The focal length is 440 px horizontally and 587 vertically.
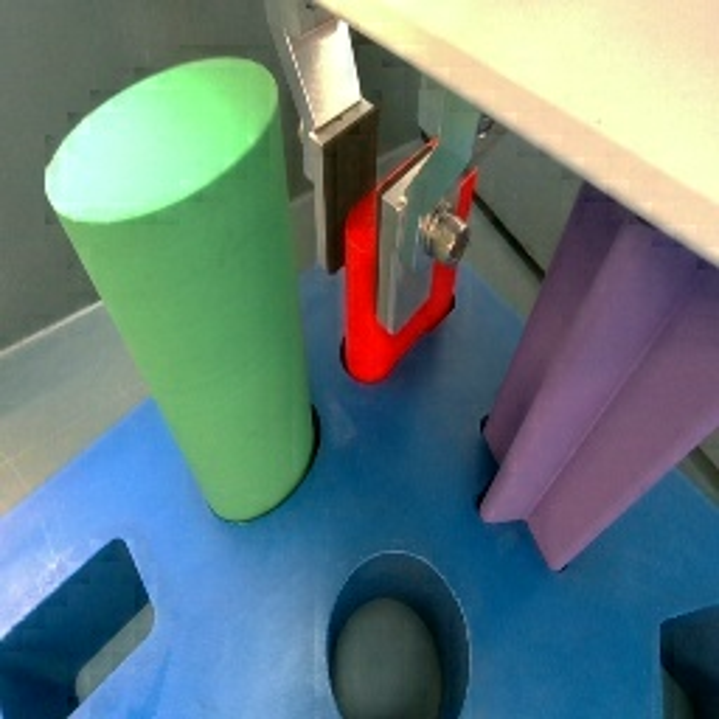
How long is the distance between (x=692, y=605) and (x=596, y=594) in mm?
28

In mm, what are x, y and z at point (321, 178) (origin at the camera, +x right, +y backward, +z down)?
(-9, -130, -40)

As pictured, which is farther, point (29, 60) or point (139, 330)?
point (29, 60)

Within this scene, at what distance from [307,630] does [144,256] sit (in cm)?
9.6

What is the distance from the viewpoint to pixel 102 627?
6.50 inches

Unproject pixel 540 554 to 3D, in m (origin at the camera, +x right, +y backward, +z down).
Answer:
(0.061, -0.141, 0.048)

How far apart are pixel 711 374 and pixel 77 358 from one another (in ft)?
0.866

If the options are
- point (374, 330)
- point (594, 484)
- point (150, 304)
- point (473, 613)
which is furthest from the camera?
point (374, 330)

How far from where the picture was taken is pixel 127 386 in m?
0.227

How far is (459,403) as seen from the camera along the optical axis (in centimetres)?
17.3

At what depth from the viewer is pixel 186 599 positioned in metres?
0.136

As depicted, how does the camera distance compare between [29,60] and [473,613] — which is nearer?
[473,613]

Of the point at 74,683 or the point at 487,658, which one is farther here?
the point at 74,683

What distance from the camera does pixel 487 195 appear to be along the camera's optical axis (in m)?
0.283

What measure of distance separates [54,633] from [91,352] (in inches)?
4.76

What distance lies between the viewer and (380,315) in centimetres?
14.3

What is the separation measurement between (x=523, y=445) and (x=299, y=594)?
0.077m

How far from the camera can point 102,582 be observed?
6.10 inches

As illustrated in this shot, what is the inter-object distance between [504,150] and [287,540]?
0.227m

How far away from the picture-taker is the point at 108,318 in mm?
246

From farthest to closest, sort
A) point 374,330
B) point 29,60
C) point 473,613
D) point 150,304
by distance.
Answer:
point 29,60 > point 374,330 > point 473,613 > point 150,304

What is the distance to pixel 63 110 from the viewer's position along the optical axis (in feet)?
0.685

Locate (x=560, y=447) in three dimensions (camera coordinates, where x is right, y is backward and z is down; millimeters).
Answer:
(56, -116, 18)
